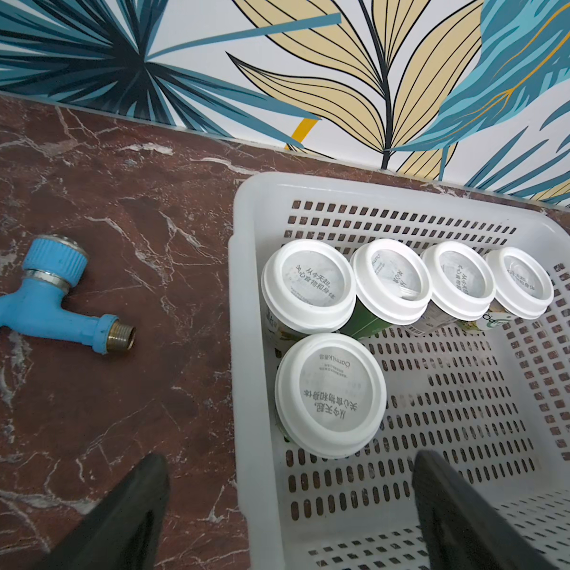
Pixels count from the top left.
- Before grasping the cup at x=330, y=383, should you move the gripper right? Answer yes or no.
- Yes
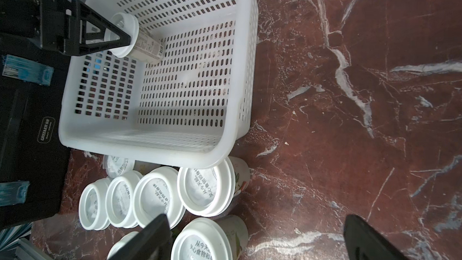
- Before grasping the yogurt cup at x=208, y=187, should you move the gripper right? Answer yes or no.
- No
